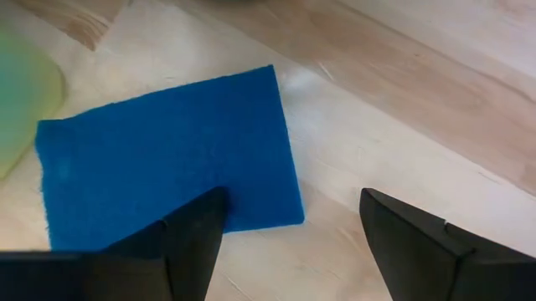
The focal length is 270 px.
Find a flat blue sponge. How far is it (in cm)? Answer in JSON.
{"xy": [167, 155], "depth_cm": 11.5}
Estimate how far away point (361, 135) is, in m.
0.11
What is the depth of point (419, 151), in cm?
11.0
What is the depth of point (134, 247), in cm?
6.1
